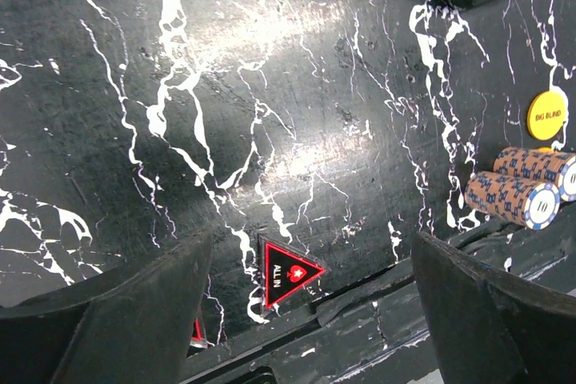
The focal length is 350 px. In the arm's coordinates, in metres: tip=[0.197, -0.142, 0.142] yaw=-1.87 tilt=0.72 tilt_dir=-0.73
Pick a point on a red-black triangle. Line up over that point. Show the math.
Red-black triangle: pixel (292, 270)
Where the gripper would land: (254, 181)
Gap right in the image ≈ 0.027 m
Gap up in the image ≈ -0.074 m
Image right, in the arm's axes = (cos(yaw), sin(yaw)) = (cos(-1.87), sin(-1.87)) = (-0.295, -0.956)
Image up, in the arm's axes = (-sin(yaw), cos(yaw)) = (0.956, -0.295)
Move = gap right × image right + gap up × image up = 0.027 × (-0.295, -0.956) + (-0.074) × (0.956, -0.295) = (-0.079, -0.004) m
New position = tip + move = (0.197, -0.142) + (-0.079, -0.004) = (0.118, -0.146) m
Length of the move = √((-0.079)² + (-0.004)²) = 0.079 m
Lined up before moving (within 0.02 m)? 0.079 ≥ 0.02, so no
